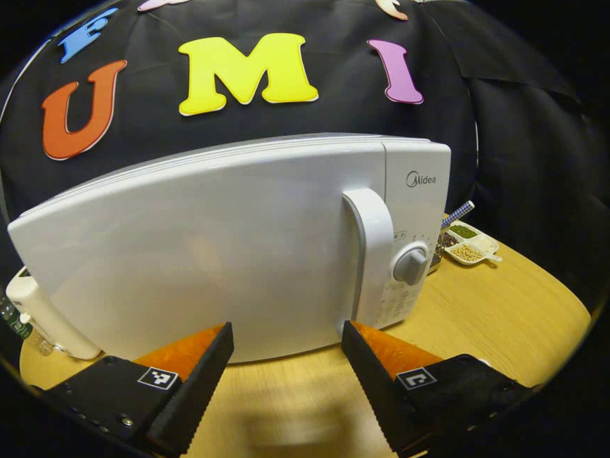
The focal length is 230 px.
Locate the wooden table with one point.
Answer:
[499,310]

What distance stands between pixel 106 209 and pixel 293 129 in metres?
0.486

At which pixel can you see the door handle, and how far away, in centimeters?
[371,254], 12.9 centimeters

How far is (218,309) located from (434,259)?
0.332 metres

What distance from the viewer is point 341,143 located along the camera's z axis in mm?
123

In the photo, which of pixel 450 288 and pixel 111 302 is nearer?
pixel 111 302

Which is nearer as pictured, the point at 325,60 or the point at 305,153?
the point at 305,153

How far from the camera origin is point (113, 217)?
0.317 feet

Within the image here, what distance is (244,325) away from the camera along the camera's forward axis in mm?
165

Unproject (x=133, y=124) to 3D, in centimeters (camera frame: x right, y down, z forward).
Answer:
(-39.0, -27.6, 35.2)

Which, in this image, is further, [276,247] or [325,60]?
[325,60]

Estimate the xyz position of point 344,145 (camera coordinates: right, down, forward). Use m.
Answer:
(0.024, -0.056, 0.123)

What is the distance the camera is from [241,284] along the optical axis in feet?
0.471

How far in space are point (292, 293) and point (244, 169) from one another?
10.4 centimetres

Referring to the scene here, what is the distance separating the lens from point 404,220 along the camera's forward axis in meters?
0.155

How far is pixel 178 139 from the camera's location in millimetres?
413

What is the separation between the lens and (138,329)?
13.8cm

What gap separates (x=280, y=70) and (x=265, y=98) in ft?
0.336

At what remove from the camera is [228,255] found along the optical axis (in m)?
0.130
